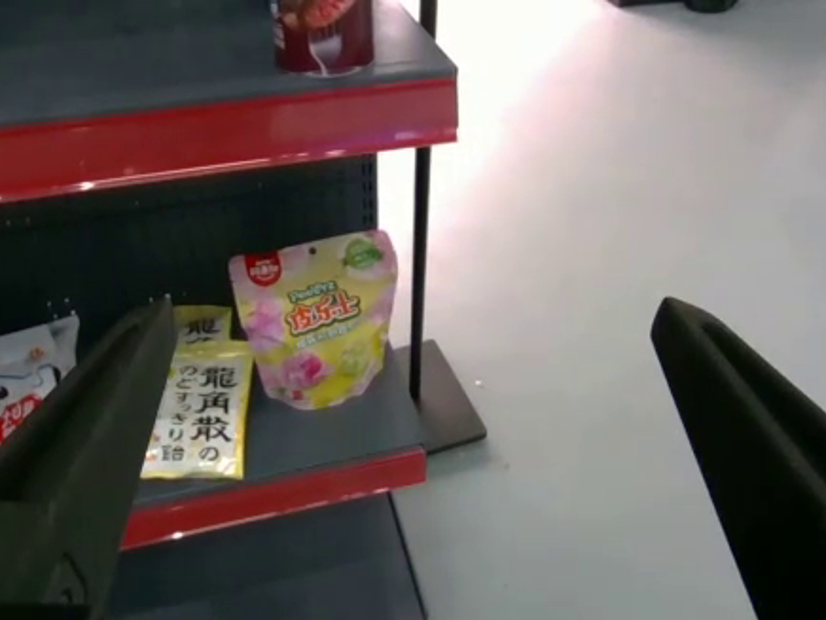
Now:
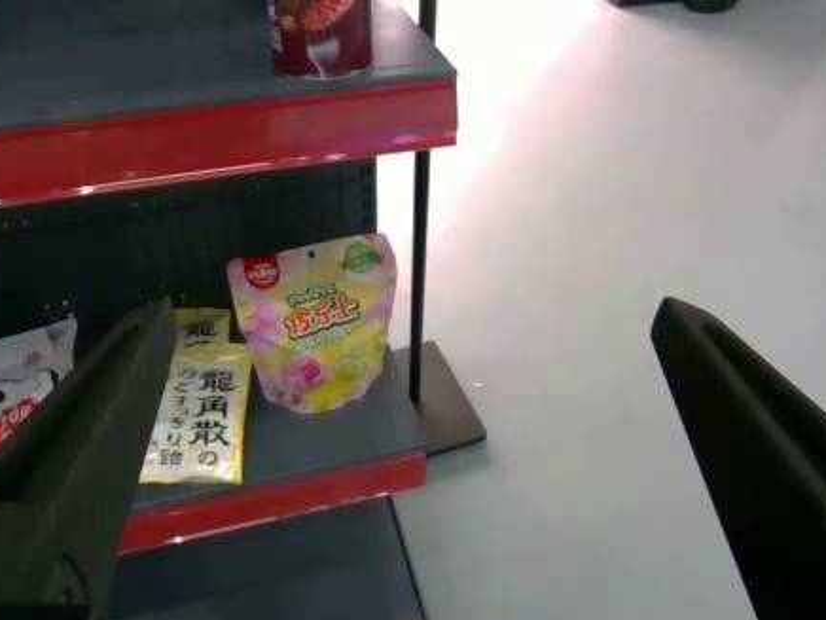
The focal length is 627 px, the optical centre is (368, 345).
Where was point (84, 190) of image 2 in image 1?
[84, 186]
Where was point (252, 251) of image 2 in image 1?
[254, 248]
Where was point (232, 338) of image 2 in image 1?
[233, 335]
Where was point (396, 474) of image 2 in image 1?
[396, 471]
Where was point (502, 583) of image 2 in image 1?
[502, 579]
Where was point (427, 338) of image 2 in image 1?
[427, 336]
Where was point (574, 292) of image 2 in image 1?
[574, 291]
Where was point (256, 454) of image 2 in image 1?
[257, 449]
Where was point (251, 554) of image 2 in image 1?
[251, 551]
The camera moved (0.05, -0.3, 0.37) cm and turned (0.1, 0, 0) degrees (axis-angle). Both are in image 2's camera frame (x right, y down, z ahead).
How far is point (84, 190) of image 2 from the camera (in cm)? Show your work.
Same point in image 1: (84, 186)
Lens distortion: small
Corrected for the turn = (84, 186) rotated by (-0.1, 0, 0) degrees = (84, 187)
Shift in y = 187 - 190 = -3 px, too small to triangulate
Depth ≈ 36.7 cm
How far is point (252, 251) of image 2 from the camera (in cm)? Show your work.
Same point in image 1: (254, 248)
Lens distortion: small
Corrected for the turn = (254, 248) rotated by (-0.1, 0, 0) degrees = (254, 249)
Shift in x = 254 - 252 = 2 px, too small to triangulate
Depth ≈ 82.2 cm
